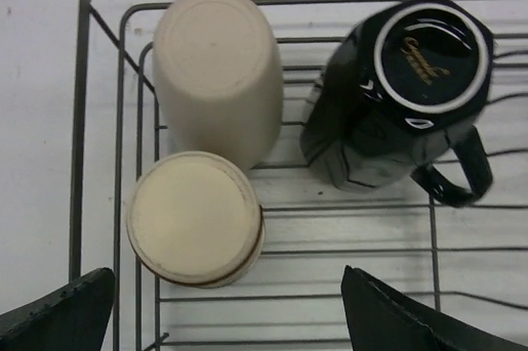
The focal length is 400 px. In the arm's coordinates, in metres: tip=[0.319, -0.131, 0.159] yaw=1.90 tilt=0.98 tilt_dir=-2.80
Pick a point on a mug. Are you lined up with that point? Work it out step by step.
Mug: at (217, 76)
Spot straight below the gripper: (236, 294)
Gap right in the picture ~ -0.005 m
Gap up in the picture ~ 0.095 m
Picture right, in the arm's axes = (cos(yaw), sin(yaw)) = (cos(1.90), sin(1.90)) = (-0.323, 0.946)
Picture up, in the arm's axes = (-sin(yaw), cos(yaw)) = (-0.946, -0.323)
Move = gap right * picture right + gap up * picture up = -0.005 * (-0.323, 0.946) + 0.095 * (-0.946, -0.323) = (-0.088, -0.035) m
Target = tip + move = (0.319, -0.131) + (-0.088, -0.035) = (0.231, -0.166) m
Distance to move = sqrt((-0.088)**2 + (-0.035)**2) = 0.095 m
Lined up (within 0.02 m)? 0.095 >= 0.02, so no
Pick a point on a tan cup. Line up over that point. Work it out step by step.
Tan cup: at (195, 229)
Spot straight below the gripper: (236, 294)
Gap right in the picture ~ -0.016 m
Gap up in the picture ~ 0.031 m
Picture right, in the arm's axes = (cos(yaw), sin(yaw)) = (cos(1.90), sin(1.90)) = (-0.323, 0.946)
Picture up, in the arm's axes = (-sin(yaw), cos(yaw)) = (-0.946, -0.323)
Move = gap right * picture right + gap up * picture up = -0.016 * (-0.323, 0.946) + 0.031 * (-0.946, -0.323) = (-0.024, -0.025) m
Target = tip + move = (0.319, -0.131) + (-0.024, -0.025) = (0.295, -0.156) m
Distance to move = sqrt((-0.024)**2 + (-0.025)**2) = 0.035 m
Lined up to begin with (within 0.02 m)? 0.035 >= 0.02, so no
